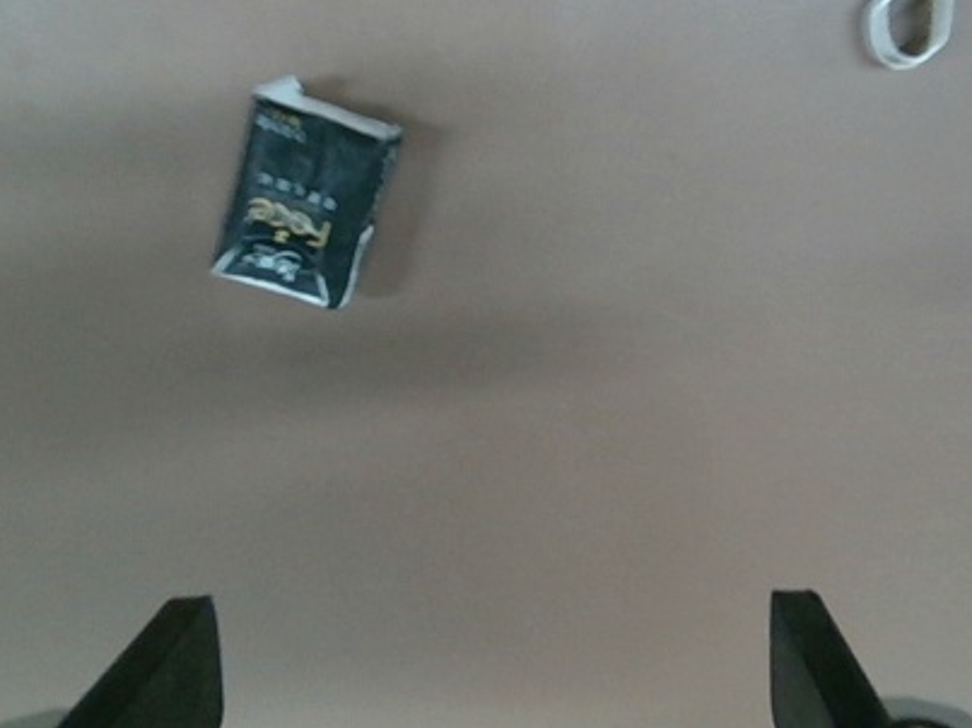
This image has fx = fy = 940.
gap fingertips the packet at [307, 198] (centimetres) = 22
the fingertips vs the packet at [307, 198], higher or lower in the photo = lower
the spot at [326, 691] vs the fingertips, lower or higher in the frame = lower
